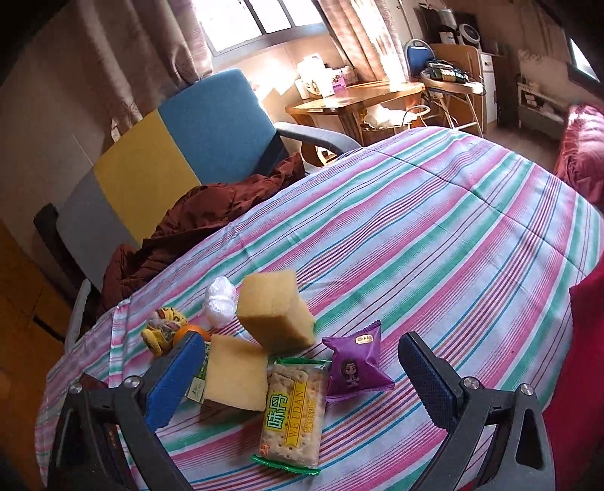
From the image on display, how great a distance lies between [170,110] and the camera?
0.657m

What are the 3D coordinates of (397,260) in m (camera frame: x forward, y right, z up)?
(0.251, 0.110, 0.005)

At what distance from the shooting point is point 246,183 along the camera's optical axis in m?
0.604

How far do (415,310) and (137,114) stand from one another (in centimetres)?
123.5

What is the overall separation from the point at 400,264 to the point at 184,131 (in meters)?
0.887

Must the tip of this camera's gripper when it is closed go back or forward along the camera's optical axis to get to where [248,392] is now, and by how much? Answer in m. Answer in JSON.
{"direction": "forward", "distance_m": 0.046}

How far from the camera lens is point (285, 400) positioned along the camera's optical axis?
174 mm

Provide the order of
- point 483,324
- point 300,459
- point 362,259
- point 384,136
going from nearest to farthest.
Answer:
1. point 300,459
2. point 483,324
3. point 362,259
4. point 384,136

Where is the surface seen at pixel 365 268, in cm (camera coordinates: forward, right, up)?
(25.9, 7.4, -0.5)

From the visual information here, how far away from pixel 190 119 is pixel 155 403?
959 millimetres

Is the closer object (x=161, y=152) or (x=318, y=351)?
(x=318, y=351)

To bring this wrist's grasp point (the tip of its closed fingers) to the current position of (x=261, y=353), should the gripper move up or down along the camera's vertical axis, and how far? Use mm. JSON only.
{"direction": "down", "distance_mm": 46}

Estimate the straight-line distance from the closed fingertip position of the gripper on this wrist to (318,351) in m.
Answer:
0.101

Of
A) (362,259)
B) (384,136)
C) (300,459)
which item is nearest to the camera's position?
(300,459)

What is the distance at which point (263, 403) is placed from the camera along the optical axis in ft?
0.577

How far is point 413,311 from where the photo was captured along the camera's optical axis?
0.206 metres

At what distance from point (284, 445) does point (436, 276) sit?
21.9cm

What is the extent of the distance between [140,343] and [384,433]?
0.375m

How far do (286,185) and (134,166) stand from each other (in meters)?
0.662

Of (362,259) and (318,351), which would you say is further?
(362,259)

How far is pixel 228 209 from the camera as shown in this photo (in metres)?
0.525

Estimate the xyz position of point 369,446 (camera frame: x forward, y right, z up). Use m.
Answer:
(0.139, 0.055, -0.146)

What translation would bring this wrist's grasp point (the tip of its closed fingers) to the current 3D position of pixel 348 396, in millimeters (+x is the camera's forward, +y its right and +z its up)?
(34, 37, -69)

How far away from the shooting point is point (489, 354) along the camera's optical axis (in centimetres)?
14.3

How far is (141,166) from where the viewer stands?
695 mm

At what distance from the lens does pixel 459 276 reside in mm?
205
